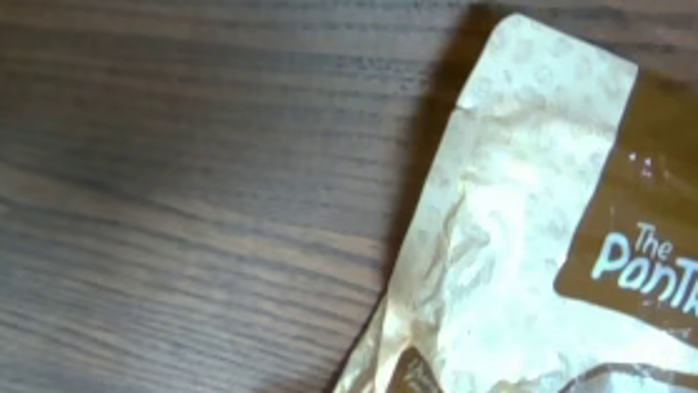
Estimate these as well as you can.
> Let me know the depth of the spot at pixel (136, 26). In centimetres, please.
Roughly 23.0 cm
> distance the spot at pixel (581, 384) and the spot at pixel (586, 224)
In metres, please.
Roughly 0.053 m
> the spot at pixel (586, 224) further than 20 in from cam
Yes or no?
No
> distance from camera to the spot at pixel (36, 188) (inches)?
Roughly 9.5 in
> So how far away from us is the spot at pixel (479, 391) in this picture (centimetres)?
Roughly 25.4 cm
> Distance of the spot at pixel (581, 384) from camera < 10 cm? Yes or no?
No
